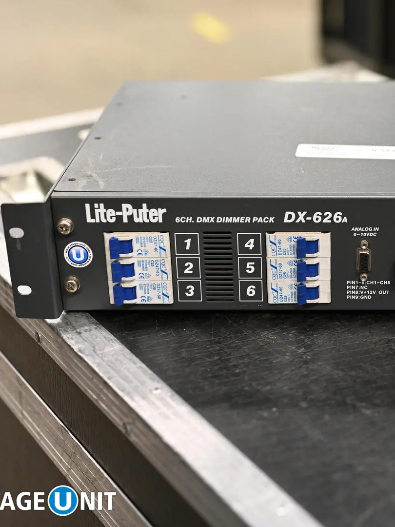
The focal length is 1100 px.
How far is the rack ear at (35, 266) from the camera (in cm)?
76.2
